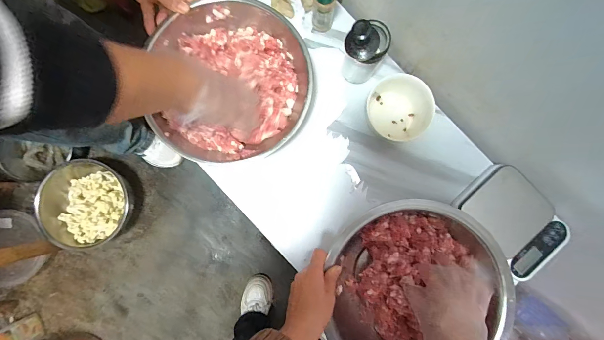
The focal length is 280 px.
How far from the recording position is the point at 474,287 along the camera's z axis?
41.3 centimetres

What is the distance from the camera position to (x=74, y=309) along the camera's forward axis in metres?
0.908

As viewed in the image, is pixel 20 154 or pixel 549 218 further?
pixel 20 154

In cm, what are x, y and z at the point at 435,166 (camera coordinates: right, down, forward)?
(27.7, -0.7, 57.9)

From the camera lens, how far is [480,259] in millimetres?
438

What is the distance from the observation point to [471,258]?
44.9cm

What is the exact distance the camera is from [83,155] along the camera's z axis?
0.938 meters

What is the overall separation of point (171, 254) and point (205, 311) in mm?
221

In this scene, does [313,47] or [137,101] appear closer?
[137,101]

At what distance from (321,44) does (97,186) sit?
0.855 m

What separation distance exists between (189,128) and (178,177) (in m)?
0.564

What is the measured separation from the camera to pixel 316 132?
20.53 inches

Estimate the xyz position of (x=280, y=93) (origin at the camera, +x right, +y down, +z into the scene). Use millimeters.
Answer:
(-37, -131, 477)

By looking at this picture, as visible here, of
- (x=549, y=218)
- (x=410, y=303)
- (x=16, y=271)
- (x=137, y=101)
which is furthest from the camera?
(x=16, y=271)

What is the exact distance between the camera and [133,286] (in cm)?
93.0

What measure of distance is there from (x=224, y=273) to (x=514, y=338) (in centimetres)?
88.7

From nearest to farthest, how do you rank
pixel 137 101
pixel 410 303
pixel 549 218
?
pixel 137 101 → pixel 410 303 → pixel 549 218

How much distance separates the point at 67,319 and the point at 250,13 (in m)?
1.079

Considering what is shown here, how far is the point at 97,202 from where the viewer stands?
2.905ft

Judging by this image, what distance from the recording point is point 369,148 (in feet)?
2.142

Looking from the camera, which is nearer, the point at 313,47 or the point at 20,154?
the point at 313,47

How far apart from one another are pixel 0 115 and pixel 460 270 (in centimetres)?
52.8

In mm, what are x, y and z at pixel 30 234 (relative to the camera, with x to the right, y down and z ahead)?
(-847, 201, 874)
